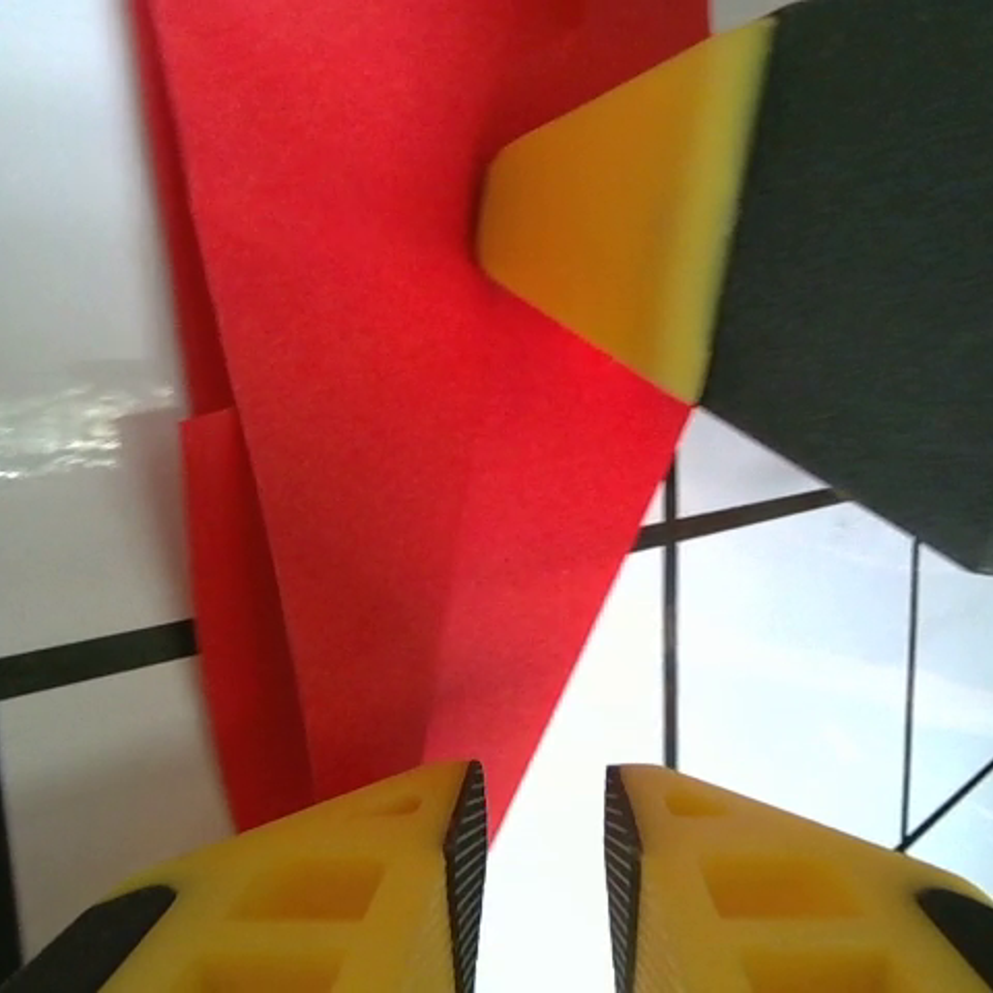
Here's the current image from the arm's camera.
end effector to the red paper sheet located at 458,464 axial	2.8 cm
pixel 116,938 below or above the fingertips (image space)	below
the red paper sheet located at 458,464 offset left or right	1.1 cm left
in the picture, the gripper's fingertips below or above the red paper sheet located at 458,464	below
